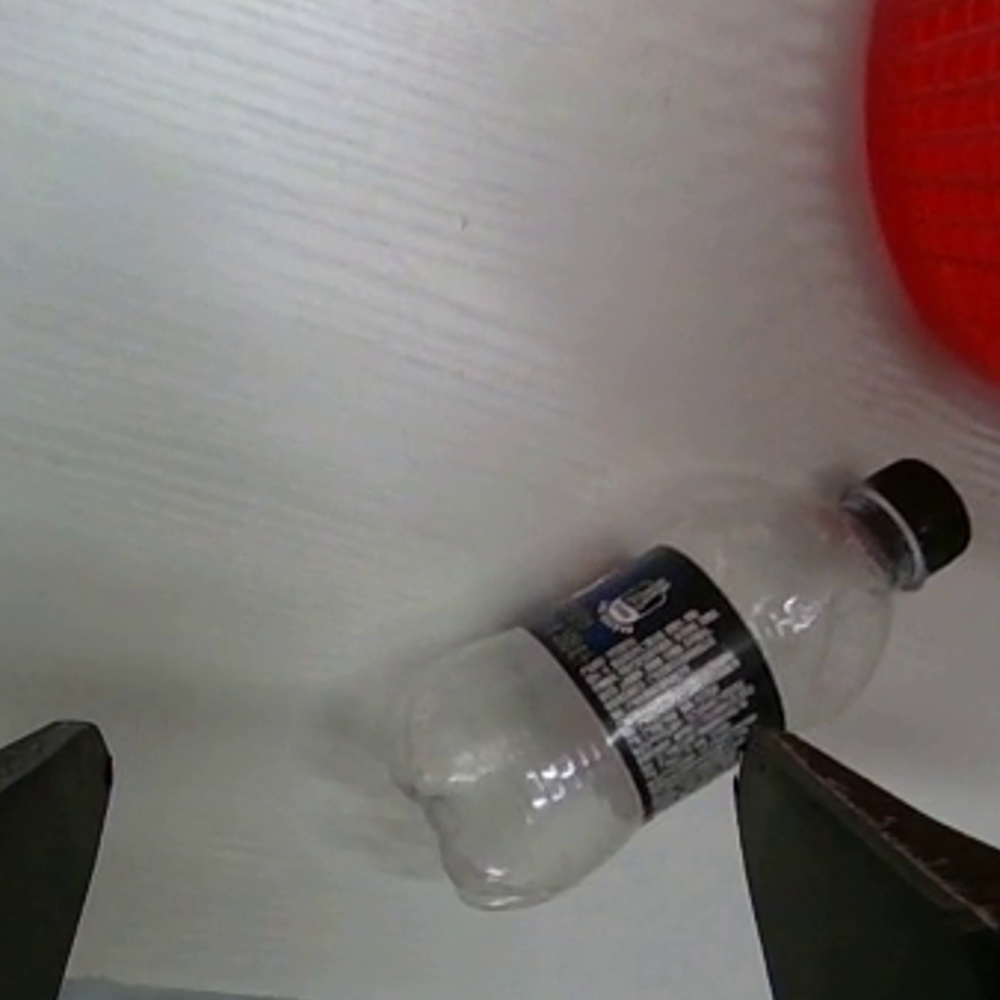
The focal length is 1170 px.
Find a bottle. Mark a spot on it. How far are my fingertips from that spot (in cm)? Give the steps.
Where the fingertips would meet: pixel (415, 754), depth ≈ 14.9 cm
Bottle: pixel (548, 738), depth ≈ 25.6 cm
Ahead = object depth - fingertip depth = 25.6 - 14.9 = 10.7 cm
Right of the fingertips ≈ 2.6 cm
Down from the fingertips ≈ 0.8 cm
Total distance = √(ahead² + right² + down²) = √(10.7² + 2.6² + 0.8²) = 11.0 cm
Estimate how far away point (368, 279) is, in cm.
26.4
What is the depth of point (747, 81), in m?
0.272
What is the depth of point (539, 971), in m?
0.340
